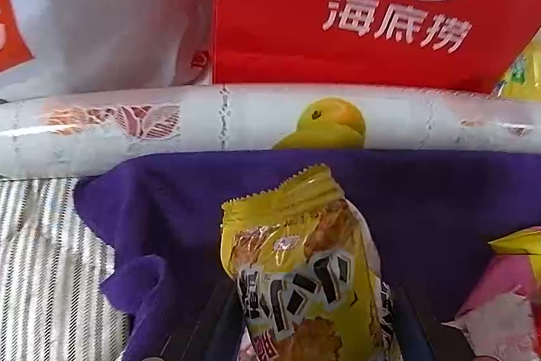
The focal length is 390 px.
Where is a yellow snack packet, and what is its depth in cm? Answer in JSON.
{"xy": [293, 242], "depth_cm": 9.1}
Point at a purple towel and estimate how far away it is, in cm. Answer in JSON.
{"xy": [431, 211], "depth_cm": 25.9}
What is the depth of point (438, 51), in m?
0.248
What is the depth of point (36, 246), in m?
0.192
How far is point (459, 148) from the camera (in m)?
0.250
